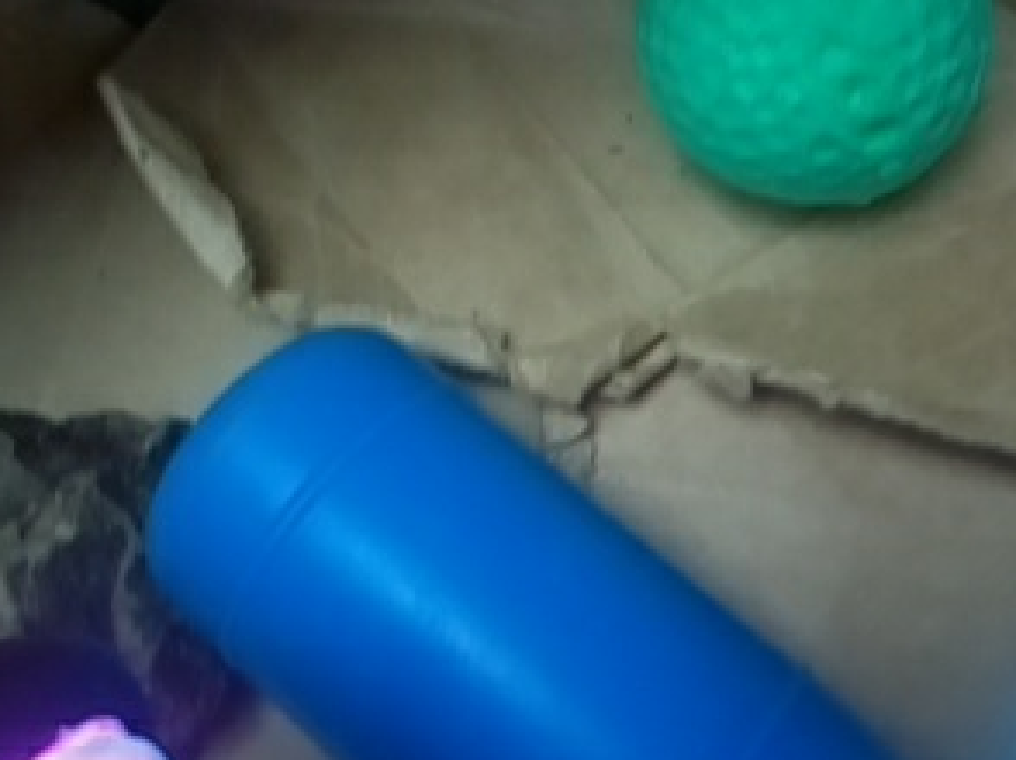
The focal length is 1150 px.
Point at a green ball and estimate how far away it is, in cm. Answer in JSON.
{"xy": [813, 22], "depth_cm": 11.4}
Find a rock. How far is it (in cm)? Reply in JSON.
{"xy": [32, 526], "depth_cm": 10.5}
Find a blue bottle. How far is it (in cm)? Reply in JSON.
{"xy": [568, 754], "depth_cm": 9.1}
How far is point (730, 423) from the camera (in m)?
0.129
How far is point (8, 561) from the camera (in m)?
0.103
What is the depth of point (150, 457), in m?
0.116
